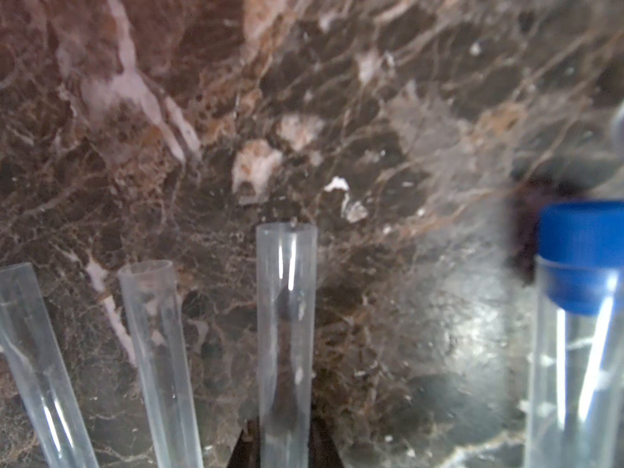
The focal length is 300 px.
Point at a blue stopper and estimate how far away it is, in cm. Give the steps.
Location: (592, 234)
Endpoints: (595, 200), (595, 314)
Apparent size = 314 - 200 = 114 px
Actual size ≈ 2.2 cm
Distance = focal length · actual size / apparent size = 300 · 2.2 / 114 = 5.8 cm
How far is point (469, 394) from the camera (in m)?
0.08
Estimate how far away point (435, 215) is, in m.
0.07
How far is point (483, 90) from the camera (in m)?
0.07
